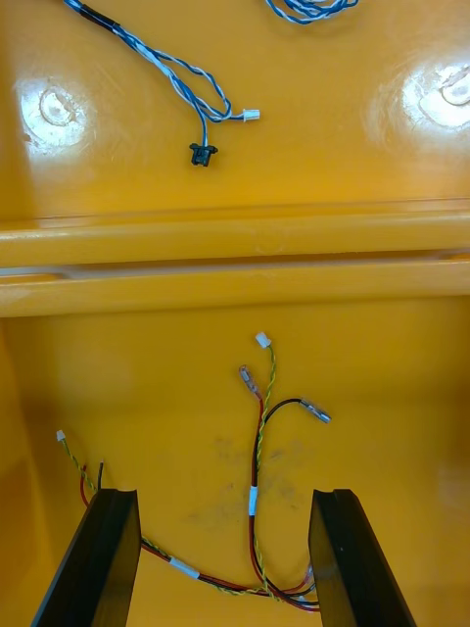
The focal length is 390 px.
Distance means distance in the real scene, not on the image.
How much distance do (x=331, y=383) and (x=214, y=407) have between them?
0.073 metres

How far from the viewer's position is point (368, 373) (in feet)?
0.771

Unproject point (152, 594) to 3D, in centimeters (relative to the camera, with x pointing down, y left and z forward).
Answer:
(20.7, 5.5, 28.1)

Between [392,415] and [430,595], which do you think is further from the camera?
[430,595]

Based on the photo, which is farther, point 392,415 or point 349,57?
point 392,415

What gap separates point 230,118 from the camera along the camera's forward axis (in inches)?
7.73

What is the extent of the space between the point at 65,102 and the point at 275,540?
0.988 feet

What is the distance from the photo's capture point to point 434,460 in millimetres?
250

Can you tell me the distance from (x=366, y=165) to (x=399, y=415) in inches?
6.00

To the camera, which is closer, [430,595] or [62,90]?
[62,90]

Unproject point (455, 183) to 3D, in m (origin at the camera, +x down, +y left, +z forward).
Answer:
(-0.070, -0.124, 0.207)

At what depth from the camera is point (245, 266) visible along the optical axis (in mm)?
158

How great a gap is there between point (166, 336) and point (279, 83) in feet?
0.489

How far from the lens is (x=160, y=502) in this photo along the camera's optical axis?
0.857 ft

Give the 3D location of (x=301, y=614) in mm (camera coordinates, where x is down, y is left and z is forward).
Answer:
(223, -55, 283)

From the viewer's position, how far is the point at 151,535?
0.268 m

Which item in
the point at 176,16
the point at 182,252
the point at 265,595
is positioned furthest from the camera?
the point at 265,595

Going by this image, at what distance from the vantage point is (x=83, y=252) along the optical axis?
156 millimetres

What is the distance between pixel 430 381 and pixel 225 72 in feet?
0.691

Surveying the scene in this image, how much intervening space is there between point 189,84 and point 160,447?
21.2 cm

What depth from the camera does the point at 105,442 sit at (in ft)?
0.820

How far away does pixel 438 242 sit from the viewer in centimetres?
15.3

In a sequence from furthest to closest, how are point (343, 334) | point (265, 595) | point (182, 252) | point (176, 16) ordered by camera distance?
point (265, 595) > point (343, 334) > point (176, 16) > point (182, 252)
